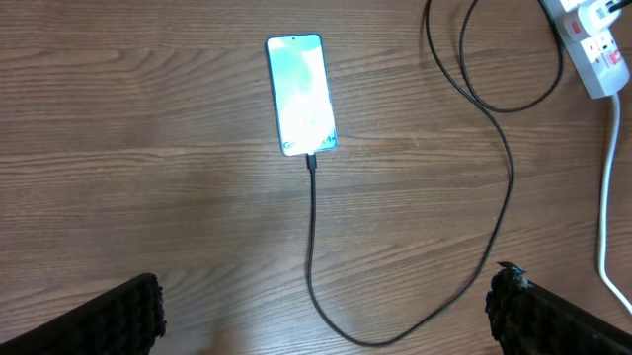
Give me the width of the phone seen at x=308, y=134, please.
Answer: Approximately 3.0 in
